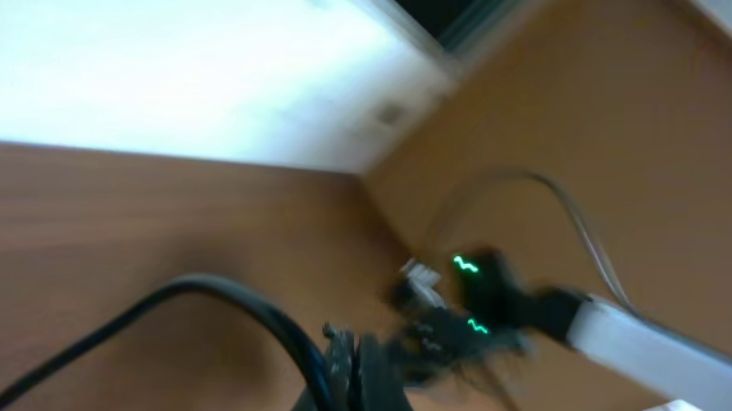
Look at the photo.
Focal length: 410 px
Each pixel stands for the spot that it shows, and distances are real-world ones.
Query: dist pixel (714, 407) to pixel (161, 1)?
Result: 68.8 cm
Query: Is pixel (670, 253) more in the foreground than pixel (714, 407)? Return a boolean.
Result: false
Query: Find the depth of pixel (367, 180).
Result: 114.7 cm
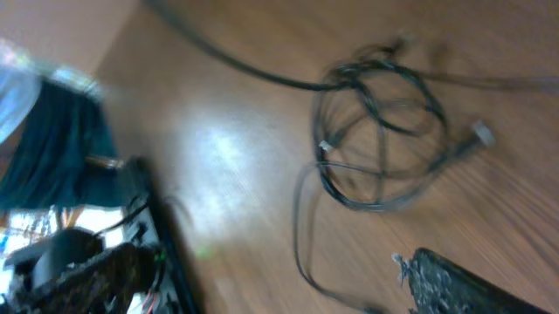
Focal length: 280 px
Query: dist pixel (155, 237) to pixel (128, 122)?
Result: 26.7 cm
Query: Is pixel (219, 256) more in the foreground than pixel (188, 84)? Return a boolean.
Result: true
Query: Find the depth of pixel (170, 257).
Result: 39.0 cm
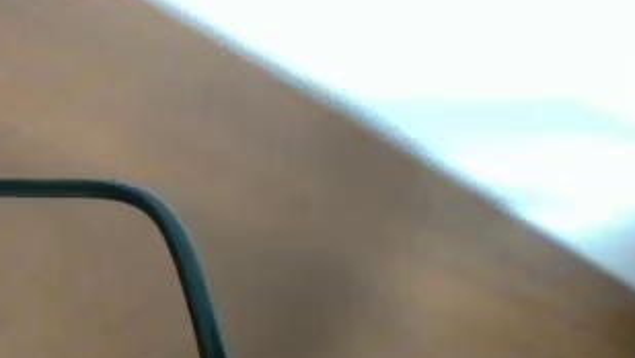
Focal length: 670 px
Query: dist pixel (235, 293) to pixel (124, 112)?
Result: 11.1 cm
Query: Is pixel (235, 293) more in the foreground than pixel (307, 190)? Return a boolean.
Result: true
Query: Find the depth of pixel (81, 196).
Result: 29.8 cm
